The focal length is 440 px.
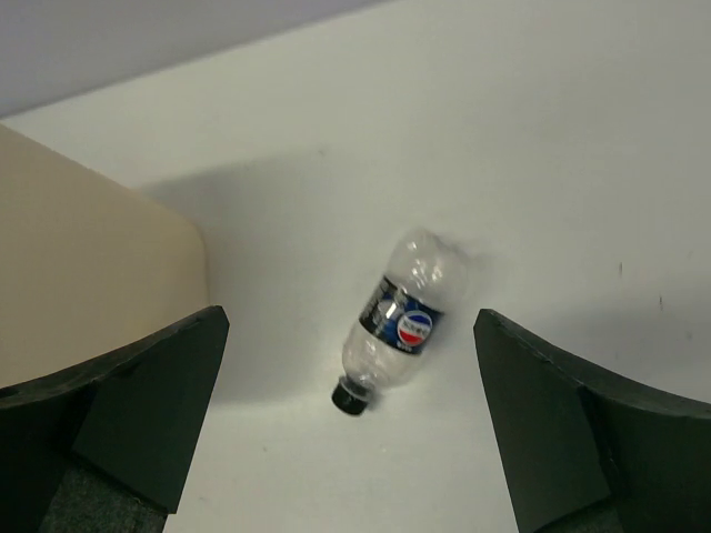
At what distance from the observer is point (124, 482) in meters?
0.091

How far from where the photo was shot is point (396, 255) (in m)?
0.331

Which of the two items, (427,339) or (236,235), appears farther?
(236,235)

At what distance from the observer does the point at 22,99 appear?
1.687 ft

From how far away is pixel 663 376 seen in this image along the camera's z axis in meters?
0.313

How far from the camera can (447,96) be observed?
396 mm

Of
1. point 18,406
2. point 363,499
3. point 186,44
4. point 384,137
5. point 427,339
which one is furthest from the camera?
point 186,44

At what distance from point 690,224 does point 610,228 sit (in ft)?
0.180

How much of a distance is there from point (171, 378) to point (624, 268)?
0.334 m

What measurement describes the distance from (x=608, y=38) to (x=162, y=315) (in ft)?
1.433

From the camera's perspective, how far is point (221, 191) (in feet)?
1.457

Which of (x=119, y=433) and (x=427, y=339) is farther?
(x=427, y=339)

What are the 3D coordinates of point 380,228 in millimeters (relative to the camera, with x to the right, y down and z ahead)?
(13, -31, 392)

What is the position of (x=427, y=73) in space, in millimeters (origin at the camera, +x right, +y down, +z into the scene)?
(58, -177, 406)

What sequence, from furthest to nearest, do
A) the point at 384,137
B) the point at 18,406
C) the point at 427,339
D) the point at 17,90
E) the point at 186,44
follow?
1. the point at 17,90
2. the point at 186,44
3. the point at 384,137
4. the point at 427,339
5. the point at 18,406

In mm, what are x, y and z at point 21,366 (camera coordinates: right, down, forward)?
(-185, 56, 231)

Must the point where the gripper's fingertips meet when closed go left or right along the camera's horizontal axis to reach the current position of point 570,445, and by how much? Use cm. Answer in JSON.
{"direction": "right", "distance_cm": 4.4}

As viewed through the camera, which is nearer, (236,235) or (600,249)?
(600,249)

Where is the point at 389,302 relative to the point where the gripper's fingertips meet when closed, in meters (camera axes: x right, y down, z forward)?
(0.023, 0.010, 0.169)

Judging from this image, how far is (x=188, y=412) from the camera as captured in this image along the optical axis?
0.122m

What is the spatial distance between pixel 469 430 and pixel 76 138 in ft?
1.764

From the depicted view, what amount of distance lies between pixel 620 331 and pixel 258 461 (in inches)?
12.55

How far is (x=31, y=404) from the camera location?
6.9 centimetres

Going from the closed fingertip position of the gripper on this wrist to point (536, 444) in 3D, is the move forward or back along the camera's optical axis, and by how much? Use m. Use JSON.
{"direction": "back", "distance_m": 0.053}

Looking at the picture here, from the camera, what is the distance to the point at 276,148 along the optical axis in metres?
0.435

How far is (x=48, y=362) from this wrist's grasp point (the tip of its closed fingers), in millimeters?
203

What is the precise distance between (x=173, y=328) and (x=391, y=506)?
296mm
